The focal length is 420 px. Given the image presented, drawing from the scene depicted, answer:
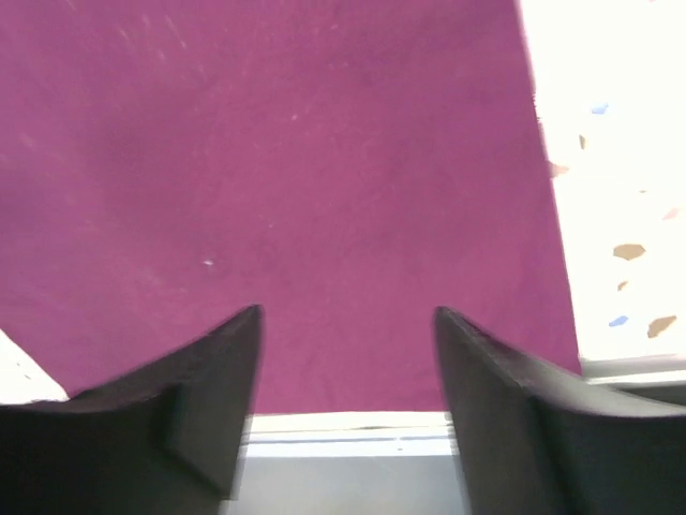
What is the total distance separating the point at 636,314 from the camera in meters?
0.285

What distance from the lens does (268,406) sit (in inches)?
17.70

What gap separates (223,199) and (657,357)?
33.7 cm

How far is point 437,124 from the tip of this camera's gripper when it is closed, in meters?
0.149

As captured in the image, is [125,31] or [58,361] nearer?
[125,31]

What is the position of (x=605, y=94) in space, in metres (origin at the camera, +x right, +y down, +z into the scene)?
(0.133, -0.089, 0.219)

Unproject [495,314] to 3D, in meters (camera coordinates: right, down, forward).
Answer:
(0.106, 0.037, 0.310)

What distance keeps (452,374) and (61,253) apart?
0.414 meters

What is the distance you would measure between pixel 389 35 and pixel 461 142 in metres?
0.071

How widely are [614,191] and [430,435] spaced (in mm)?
277

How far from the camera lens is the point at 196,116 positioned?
0.282 meters

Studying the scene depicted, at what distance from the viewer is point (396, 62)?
0.766ft

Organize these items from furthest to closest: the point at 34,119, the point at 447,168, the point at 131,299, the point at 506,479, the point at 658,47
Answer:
1. the point at 131,299
2. the point at 34,119
3. the point at 447,168
4. the point at 658,47
5. the point at 506,479

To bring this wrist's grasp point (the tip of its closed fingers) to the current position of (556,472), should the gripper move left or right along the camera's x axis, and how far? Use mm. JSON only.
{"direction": "right", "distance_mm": 32}

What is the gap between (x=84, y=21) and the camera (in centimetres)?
26.5

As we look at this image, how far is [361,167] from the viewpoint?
27.4cm

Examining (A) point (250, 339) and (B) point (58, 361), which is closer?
(A) point (250, 339)

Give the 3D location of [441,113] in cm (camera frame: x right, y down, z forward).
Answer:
(5.2, -8.7, 24.3)

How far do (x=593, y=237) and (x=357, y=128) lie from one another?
0.534 feet

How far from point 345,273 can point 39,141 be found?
0.859 ft

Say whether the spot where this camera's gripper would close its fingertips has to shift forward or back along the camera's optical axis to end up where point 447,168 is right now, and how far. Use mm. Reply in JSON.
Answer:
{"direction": "forward", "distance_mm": 111}

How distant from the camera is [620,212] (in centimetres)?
25.0

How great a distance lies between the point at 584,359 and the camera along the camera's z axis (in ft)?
1.040

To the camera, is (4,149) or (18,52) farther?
(4,149)

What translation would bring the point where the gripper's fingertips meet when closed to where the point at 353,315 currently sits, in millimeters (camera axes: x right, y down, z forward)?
(3, 25, 198)

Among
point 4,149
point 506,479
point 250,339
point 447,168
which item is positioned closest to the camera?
point 506,479

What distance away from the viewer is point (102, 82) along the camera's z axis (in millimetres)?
284
